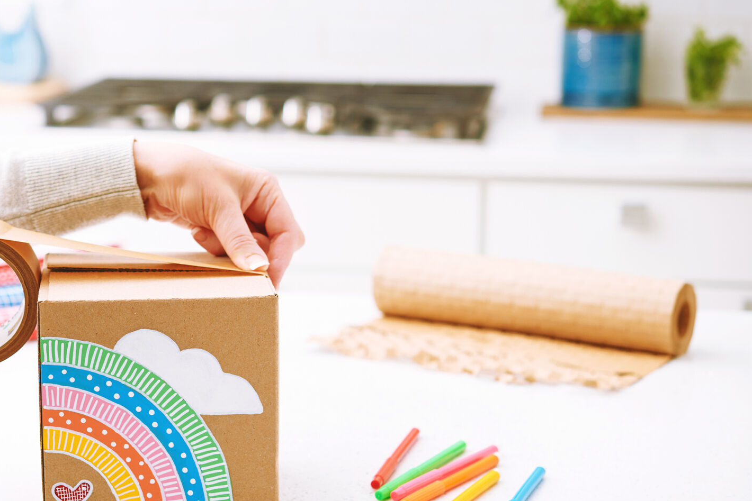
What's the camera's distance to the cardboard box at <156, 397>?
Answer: 1.210 m
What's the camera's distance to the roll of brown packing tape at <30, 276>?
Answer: 1.236 m
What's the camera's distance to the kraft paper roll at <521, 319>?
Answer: 1.619 m
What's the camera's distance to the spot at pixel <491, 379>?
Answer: 1.529 m
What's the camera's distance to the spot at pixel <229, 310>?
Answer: 1.193 m
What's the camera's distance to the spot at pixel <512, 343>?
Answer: 1.616 m
